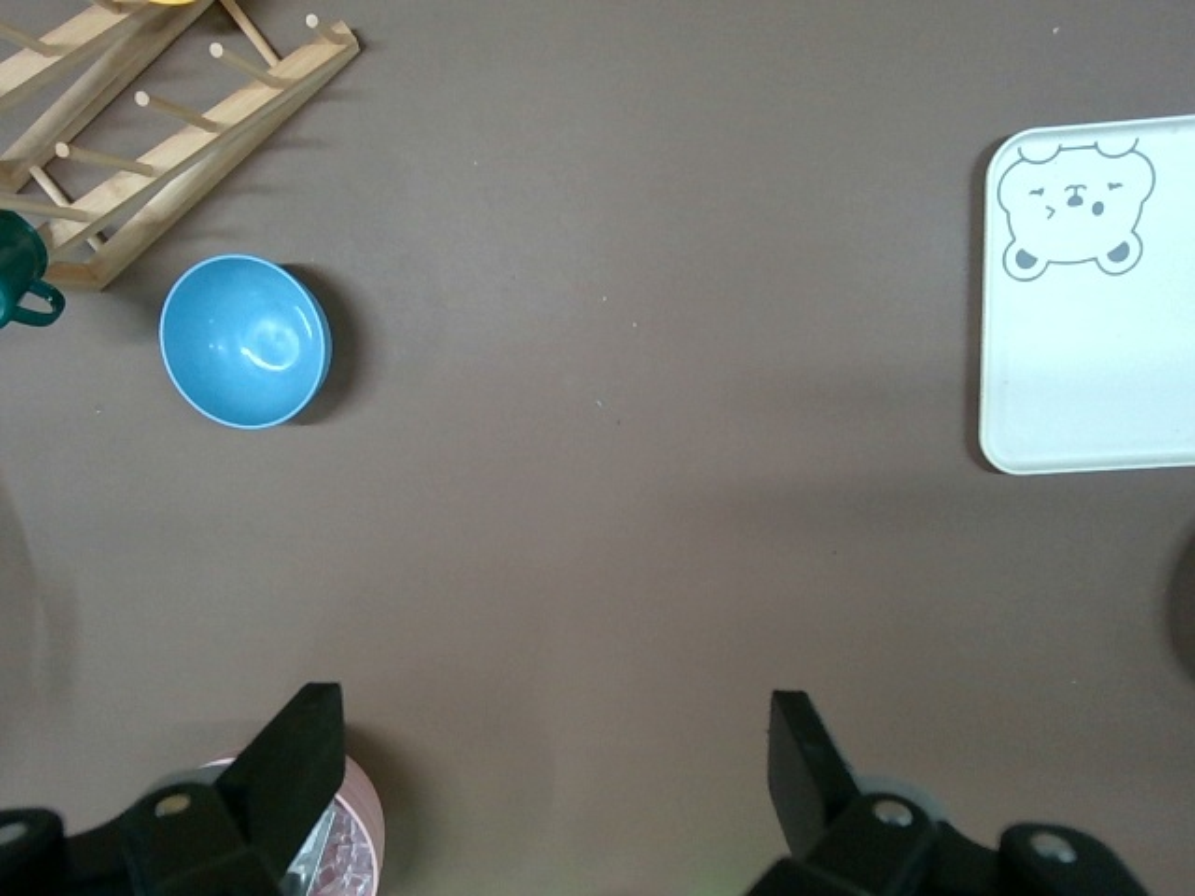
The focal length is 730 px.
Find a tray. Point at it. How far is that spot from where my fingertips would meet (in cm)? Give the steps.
Where the fingertips would meet: at (557, 729), depth: about 16.4 cm
Tray: at (1089, 215), depth: about 55.6 cm
Ahead = object depth - fingertip depth = 55.6 - 16.4 = 39.2 cm
Right of the fingertips: about 38.7 cm
Down from the fingertips: about -24.9 cm
Distance = sqrt(ahead^2 + right^2 + down^2) = sqrt(39.2^2 + 38.7^2 + (-24.9)^2) = 60.5 cm
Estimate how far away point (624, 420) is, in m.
0.609
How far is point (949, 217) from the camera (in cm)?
56.5
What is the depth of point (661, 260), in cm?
58.3
